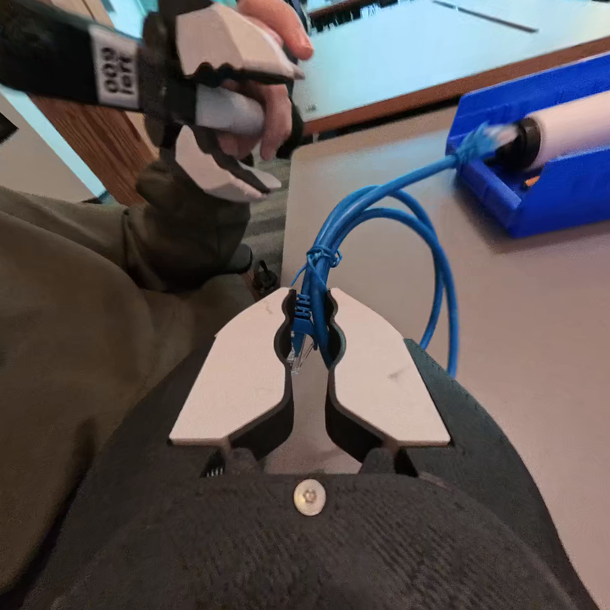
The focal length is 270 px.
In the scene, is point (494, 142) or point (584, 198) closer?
point (494, 142)

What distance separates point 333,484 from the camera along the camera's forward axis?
5.1 cm

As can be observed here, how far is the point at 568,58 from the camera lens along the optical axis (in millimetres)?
540

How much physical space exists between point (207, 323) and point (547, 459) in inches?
12.63

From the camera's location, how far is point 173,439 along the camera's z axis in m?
0.06

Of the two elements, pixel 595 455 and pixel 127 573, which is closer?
pixel 127 573

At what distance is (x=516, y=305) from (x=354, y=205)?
24.8cm

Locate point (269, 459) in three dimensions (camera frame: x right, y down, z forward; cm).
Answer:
(-3.3, 14.1, 24.6)

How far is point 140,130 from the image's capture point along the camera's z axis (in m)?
0.63

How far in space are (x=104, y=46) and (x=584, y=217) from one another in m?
0.47

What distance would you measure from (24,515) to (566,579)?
0.29 meters

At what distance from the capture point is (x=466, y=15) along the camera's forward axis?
880 mm

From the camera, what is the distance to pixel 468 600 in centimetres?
3.8

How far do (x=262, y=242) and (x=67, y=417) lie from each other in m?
1.56

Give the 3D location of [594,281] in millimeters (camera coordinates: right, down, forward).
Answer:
(297, -24, 273)

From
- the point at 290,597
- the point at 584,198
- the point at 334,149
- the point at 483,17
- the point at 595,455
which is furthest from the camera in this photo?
the point at 483,17

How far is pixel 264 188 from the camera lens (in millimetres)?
150

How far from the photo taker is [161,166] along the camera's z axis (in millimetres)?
312

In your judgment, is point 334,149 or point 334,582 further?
point 334,149

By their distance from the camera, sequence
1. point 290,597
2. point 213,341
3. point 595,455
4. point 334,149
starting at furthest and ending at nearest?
point 334,149 → point 595,455 → point 213,341 → point 290,597

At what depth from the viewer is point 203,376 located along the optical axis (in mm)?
80

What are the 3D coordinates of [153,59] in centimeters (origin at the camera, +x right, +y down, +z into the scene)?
(-9.7, -15.8, 17.7)

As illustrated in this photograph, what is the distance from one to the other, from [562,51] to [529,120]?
14.85 inches
